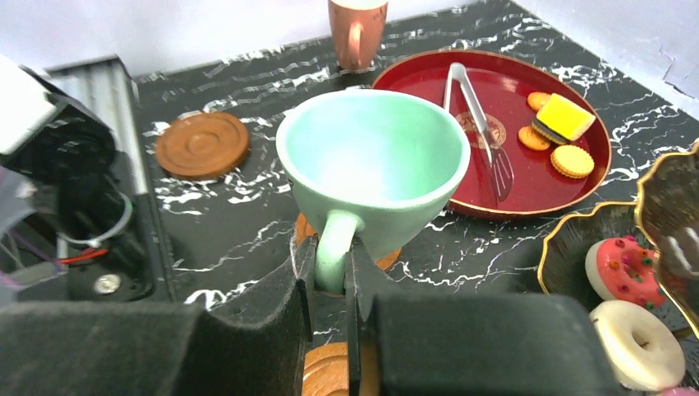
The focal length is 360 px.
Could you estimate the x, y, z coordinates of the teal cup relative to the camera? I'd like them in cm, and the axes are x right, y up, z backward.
1.3, 2.9, -19.8
